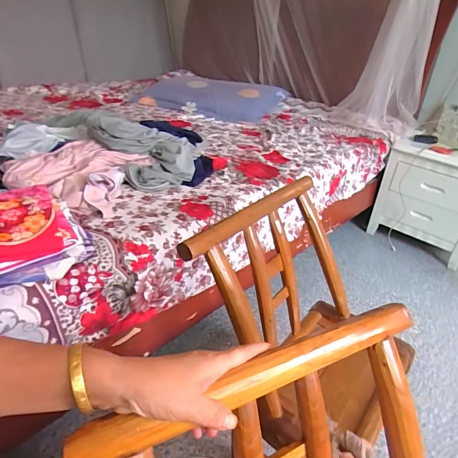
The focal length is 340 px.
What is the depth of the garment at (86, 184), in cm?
88.8
